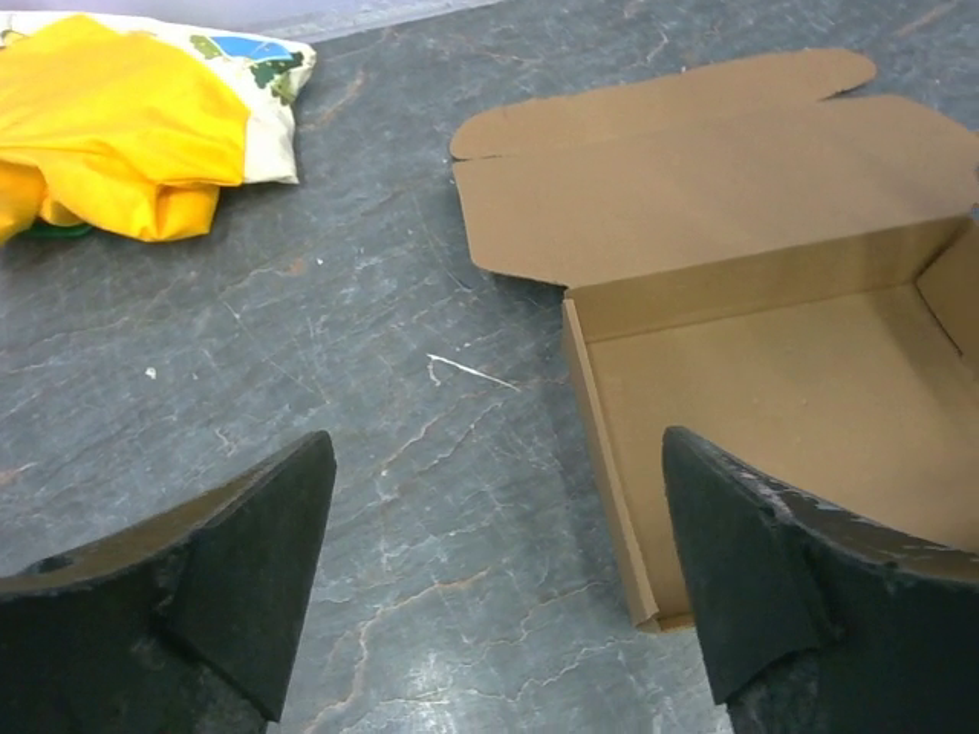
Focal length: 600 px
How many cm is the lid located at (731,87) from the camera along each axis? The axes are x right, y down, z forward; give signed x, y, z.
(19.9, -23.8, 50.6)

